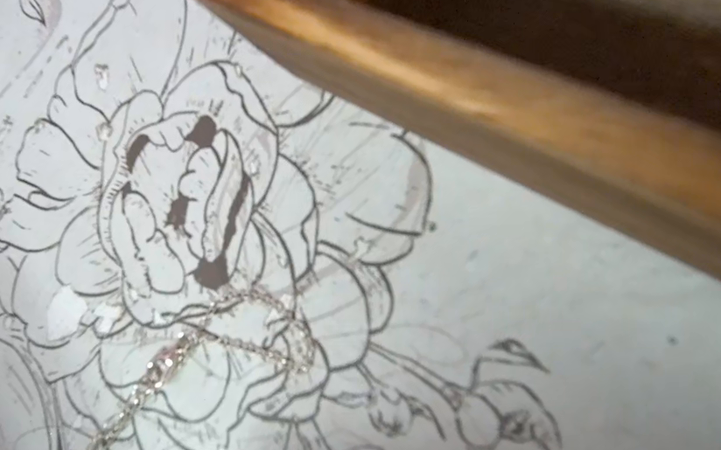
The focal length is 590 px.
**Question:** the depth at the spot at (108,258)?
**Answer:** 5 inches

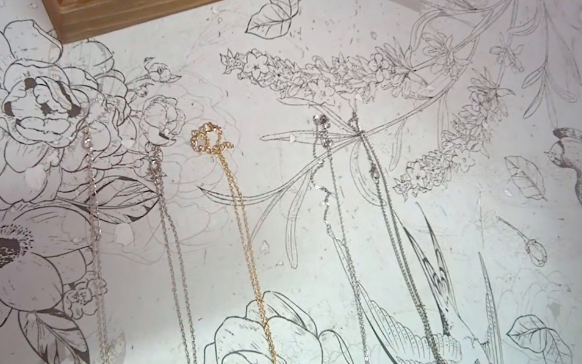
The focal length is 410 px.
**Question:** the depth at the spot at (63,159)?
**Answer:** 9 inches

